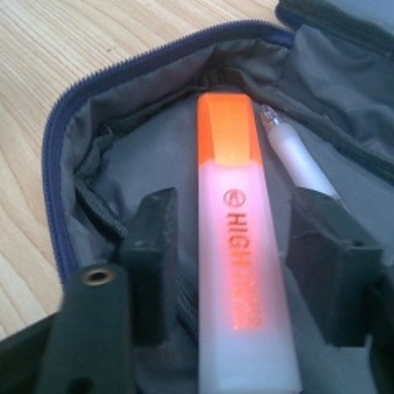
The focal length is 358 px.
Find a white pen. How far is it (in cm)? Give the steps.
Location: (296, 156)
Endpoints: (283, 165), (307, 149)
Size in pixels = √((307 - 283)² + (165 - 149)²) = 29 px
Physical size ≈ 1.1 cm
Distance = focal length × physical size / size in pixels = 358 × 1.1 / 29 = 13.6 cm
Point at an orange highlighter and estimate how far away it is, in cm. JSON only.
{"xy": [238, 246], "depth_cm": 9.4}
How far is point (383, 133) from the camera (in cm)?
14.5
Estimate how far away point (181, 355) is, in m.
0.093
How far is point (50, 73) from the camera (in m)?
0.204
